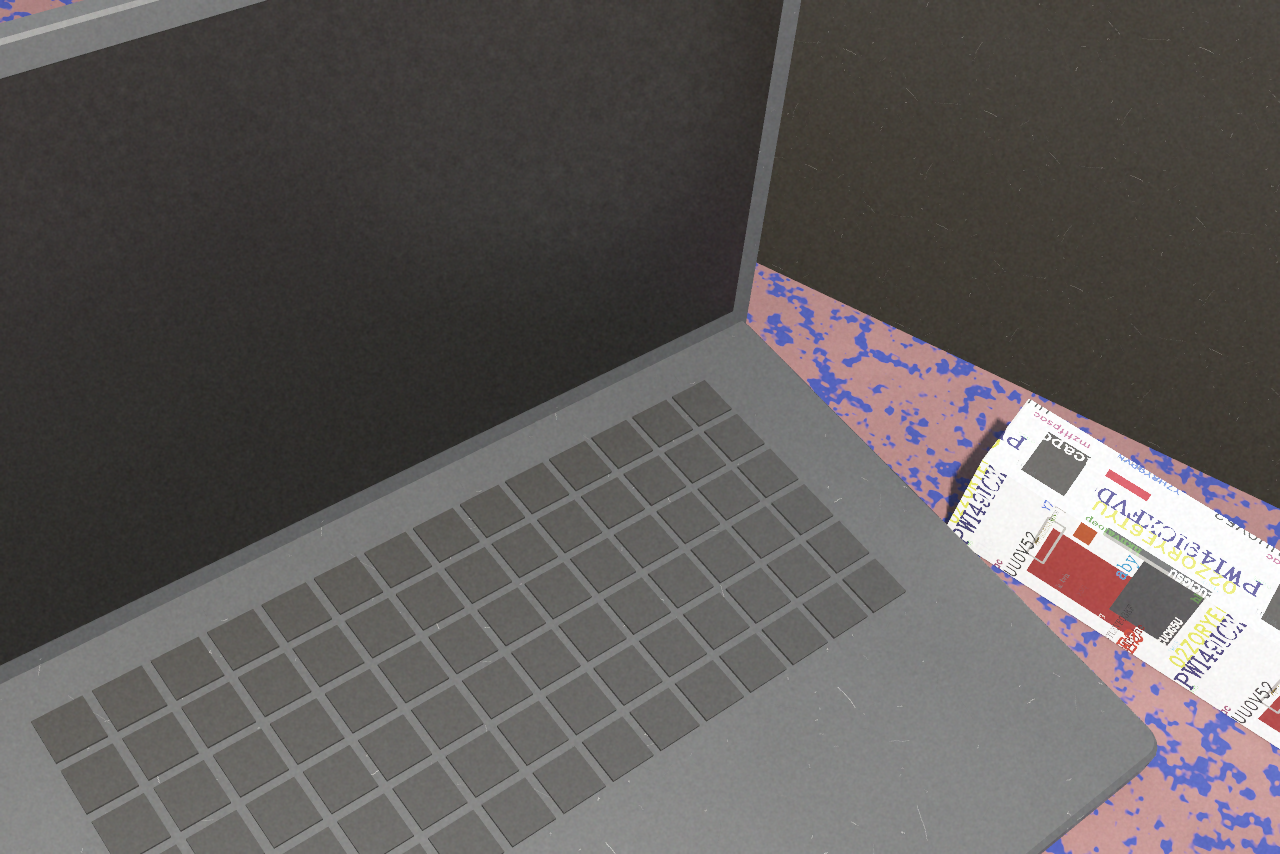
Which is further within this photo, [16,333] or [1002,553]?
[1002,553]

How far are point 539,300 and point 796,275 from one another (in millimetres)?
506

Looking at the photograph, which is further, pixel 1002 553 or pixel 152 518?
pixel 1002 553

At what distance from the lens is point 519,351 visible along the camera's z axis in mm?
539

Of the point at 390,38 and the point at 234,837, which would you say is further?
the point at 234,837

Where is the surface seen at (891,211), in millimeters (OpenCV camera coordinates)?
(150, -129, 948)

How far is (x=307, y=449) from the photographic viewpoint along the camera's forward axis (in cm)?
49.9

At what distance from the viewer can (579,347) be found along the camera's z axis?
56.1 centimetres

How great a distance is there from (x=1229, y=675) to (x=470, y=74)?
1.066 ft

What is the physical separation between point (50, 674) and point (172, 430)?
88mm

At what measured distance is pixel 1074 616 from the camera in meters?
0.57

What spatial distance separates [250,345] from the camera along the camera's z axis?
1.495 ft

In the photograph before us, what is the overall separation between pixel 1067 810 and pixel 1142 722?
4.8cm

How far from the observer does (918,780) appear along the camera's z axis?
0.51 m

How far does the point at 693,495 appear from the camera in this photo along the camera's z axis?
561mm

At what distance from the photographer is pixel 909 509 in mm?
575

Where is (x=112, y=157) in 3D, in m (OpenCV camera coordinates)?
(-0.129, -0.066, 0.388)
